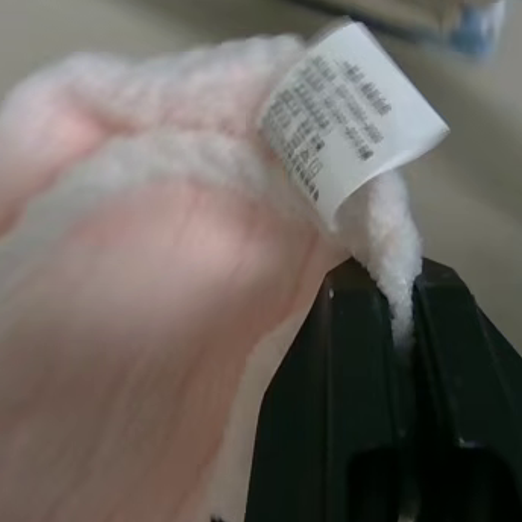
### Can I get the width of the white care label, in inches? Reply in plain English.
0.9 inches, roughly.

